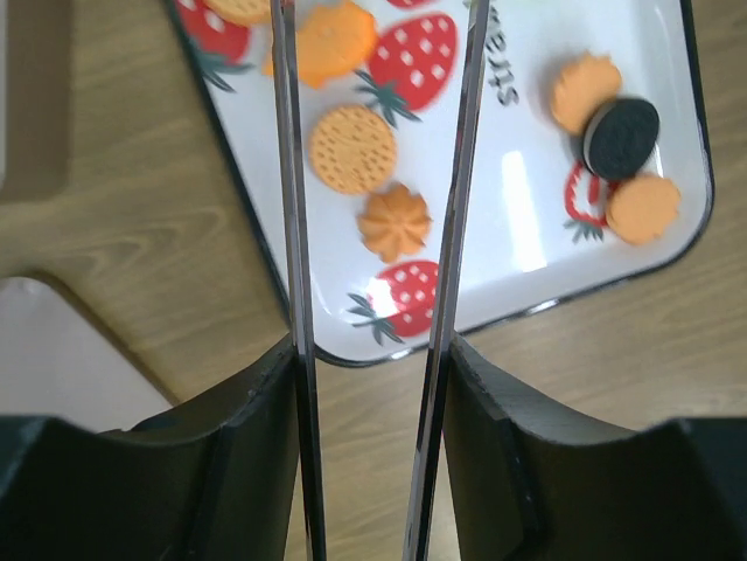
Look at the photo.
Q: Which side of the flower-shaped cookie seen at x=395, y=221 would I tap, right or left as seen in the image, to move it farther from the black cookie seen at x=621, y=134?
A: right
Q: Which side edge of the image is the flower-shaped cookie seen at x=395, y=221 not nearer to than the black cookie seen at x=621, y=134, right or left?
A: right
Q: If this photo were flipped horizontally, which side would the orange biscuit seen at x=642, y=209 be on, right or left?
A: left
